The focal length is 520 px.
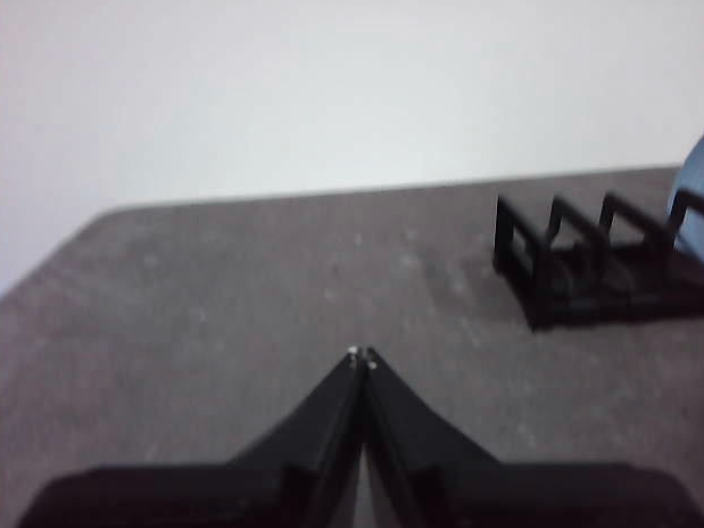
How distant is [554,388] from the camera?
36.7 centimetres

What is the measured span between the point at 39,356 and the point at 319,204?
1.377 ft

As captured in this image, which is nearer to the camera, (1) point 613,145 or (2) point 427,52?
(2) point 427,52

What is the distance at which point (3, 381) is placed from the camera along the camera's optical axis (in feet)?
1.35

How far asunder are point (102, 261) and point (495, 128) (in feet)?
1.91

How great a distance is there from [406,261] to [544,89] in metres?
0.40

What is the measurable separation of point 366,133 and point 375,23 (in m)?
0.15

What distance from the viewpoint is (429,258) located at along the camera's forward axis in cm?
56.9

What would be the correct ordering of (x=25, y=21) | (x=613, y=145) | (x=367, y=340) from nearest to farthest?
(x=367, y=340)
(x=25, y=21)
(x=613, y=145)

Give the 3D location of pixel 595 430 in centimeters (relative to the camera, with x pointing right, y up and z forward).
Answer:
(15.5, -10.6, 32.8)

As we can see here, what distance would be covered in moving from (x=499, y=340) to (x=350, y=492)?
334 millimetres

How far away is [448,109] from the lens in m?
0.78

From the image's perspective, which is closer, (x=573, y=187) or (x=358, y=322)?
(x=358, y=322)

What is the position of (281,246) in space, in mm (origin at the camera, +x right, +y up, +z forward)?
(-85, 21, 624)

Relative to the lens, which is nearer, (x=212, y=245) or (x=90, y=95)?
(x=212, y=245)

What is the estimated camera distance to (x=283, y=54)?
73.1 centimetres

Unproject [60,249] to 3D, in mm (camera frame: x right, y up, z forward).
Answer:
(-362, 18, 654)

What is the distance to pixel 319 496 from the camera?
0.08m

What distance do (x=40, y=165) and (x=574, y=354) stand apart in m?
0.76

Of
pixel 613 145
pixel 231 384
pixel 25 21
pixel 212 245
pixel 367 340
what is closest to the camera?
pixel 231 384

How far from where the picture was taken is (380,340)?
432 mm

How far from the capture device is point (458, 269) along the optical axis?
0.55 m

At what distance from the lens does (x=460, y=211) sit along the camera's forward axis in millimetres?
698
